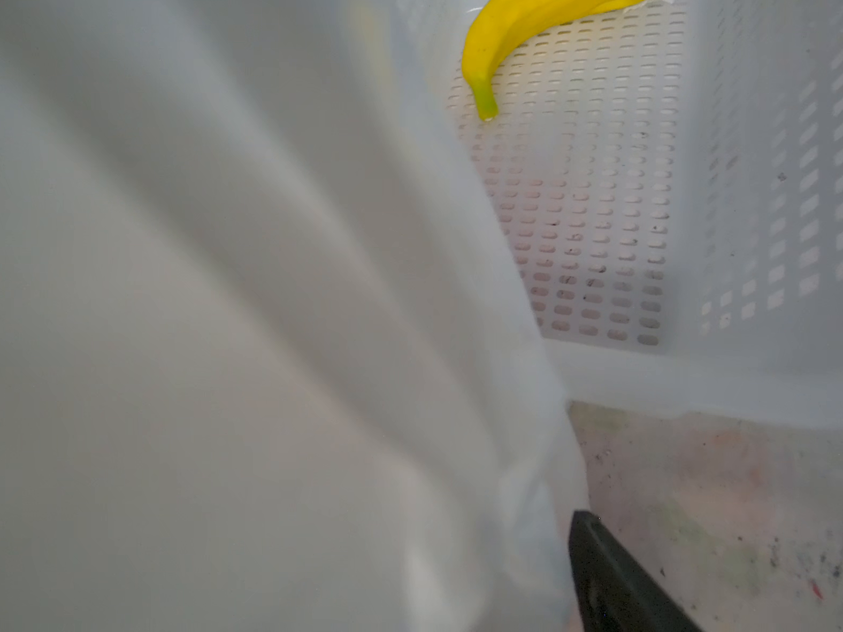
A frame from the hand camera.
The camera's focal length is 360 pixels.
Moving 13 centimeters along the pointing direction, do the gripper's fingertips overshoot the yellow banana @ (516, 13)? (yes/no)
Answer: no
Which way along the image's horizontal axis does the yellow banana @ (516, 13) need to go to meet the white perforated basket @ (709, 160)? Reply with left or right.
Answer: right
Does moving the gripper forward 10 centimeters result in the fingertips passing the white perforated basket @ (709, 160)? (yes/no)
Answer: no
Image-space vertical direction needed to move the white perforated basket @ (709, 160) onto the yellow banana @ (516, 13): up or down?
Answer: up
